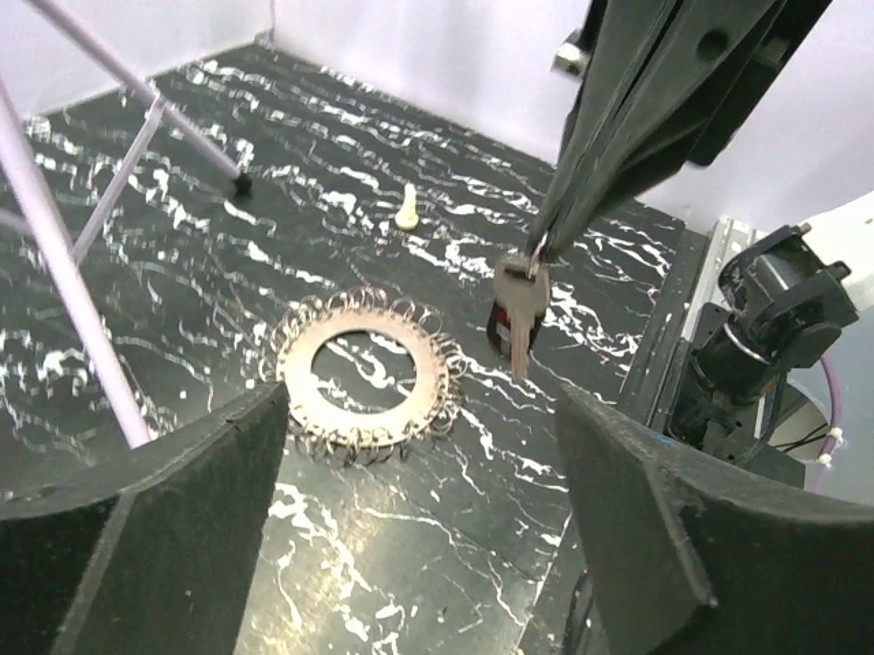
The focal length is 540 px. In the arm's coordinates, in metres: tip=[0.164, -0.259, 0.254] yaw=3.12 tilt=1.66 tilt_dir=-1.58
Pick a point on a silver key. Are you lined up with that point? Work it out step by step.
Silver key: pixel (523, 289)
Spot straight below the gripper: (360, 638)
Error right in the image: about 0.039 m
Error up in the image: about 0.059 m
Image right, in the arm's axes = (cos(yaw), sin(yaw)) = (cos(3.12), sin(3.12)) = (-1.000, 0.022)
Image up, in the arm's axes = (-sin(yaw), cos(yaw)) = (-0.022, -1.000)
Move = error right * image right + error up * image up = 0.039 * (-1.000, 0.022) + 0.059 * (-0.022, -1.000) = (-0.040, -0.058) m
Goal = tip + move = (0.164, -0.259) + (-0.040, -0.058) = (0.124, -0.317) m
Distance to move = sqrt((-0.040)^2 + (-0.058)^2) = 0.070 m
Lined up (within 0.02 m)? 0.070 >= 0.02, so no
